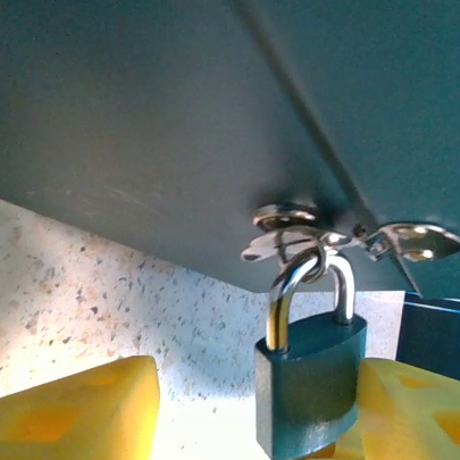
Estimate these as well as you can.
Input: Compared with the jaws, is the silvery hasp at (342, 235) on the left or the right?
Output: Right.
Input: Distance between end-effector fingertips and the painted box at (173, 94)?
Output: Approximately 0.067 m.
